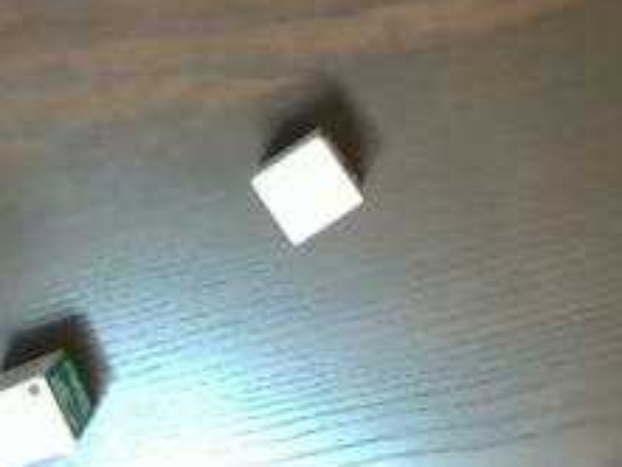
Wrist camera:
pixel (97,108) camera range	36.3 cm
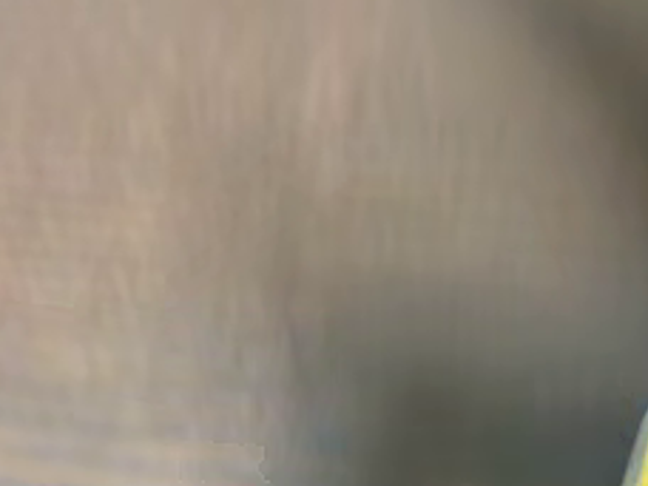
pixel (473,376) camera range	18.0 cm
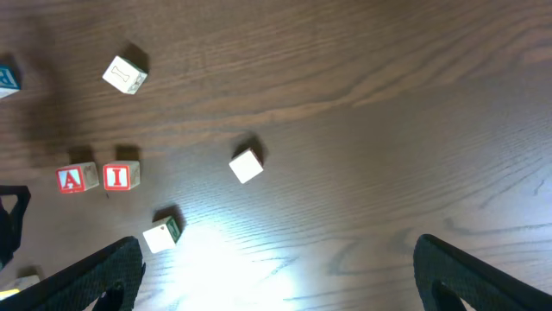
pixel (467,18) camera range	35.0 cm
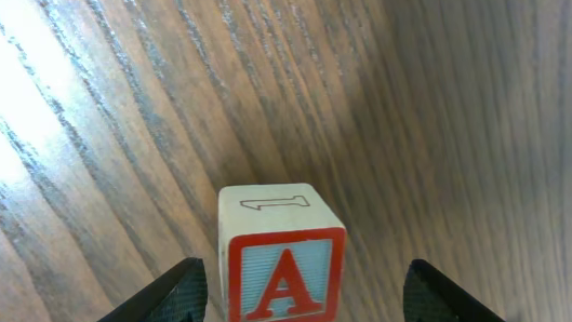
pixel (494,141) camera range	13.1 cm
